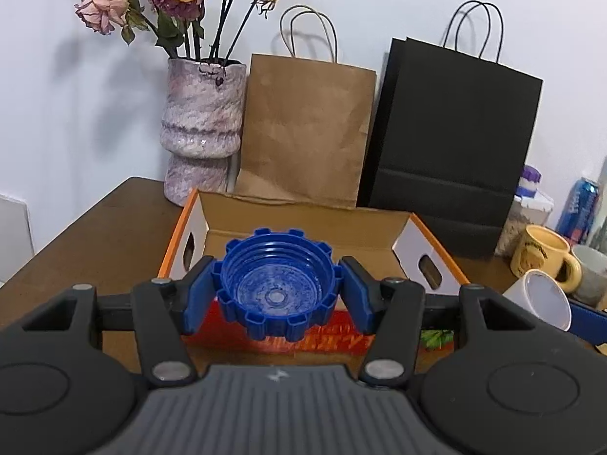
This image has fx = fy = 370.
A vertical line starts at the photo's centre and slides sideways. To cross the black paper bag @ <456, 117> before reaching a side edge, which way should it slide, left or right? Right.
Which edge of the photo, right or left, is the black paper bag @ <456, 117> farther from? Left.
